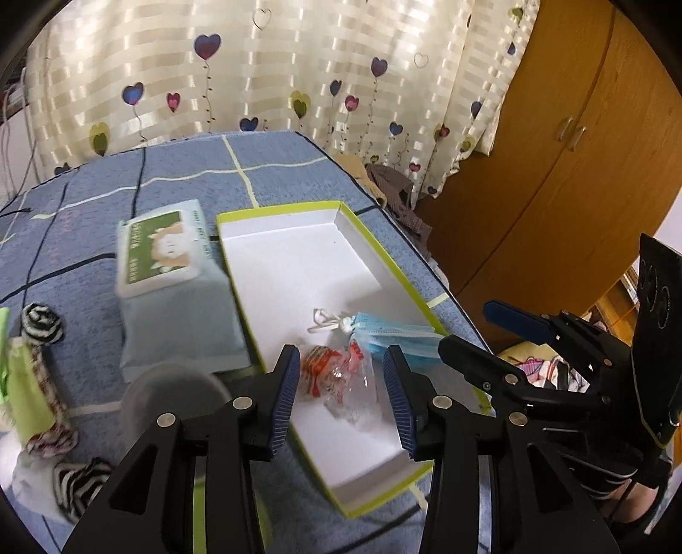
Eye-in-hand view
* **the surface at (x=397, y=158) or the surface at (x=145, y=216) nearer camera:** The surface at (x=145, y=216).
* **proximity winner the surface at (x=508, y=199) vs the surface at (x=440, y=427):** The surface at (x=440, y=427).
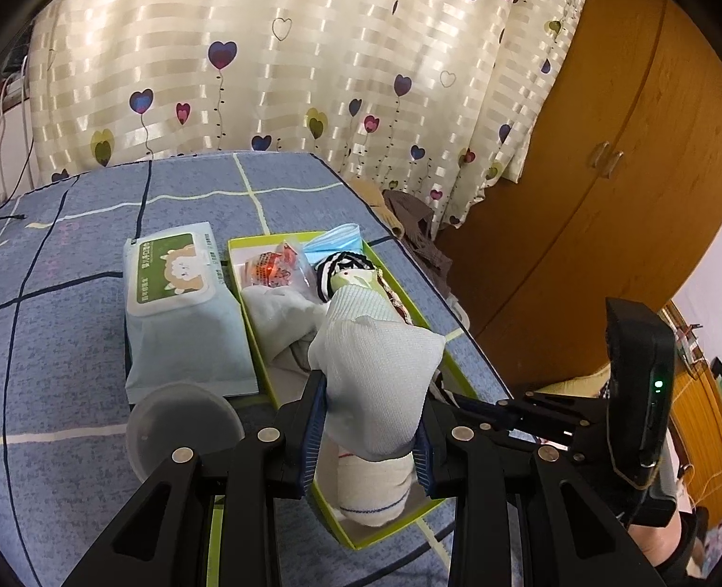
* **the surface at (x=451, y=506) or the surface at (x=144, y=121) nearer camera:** The surface at (x=451, y=506).
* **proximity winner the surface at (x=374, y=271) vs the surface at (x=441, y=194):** The surface at (x=374, y=271).
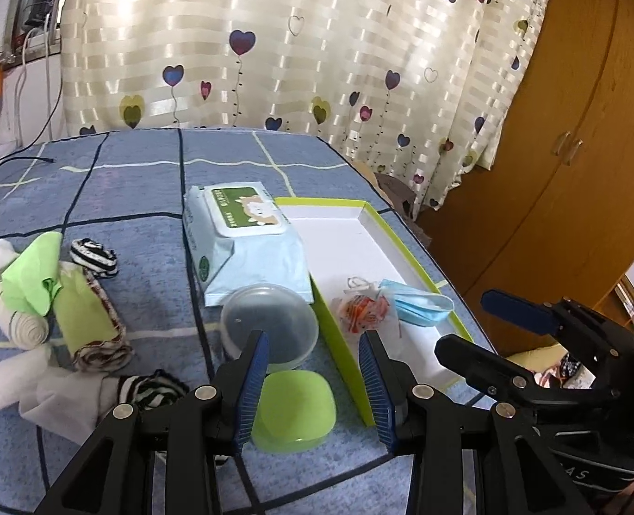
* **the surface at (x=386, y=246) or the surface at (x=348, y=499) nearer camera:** The surface at (x=348, y=499).
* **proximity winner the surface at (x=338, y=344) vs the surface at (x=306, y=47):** The surface at (x=338, y=344).
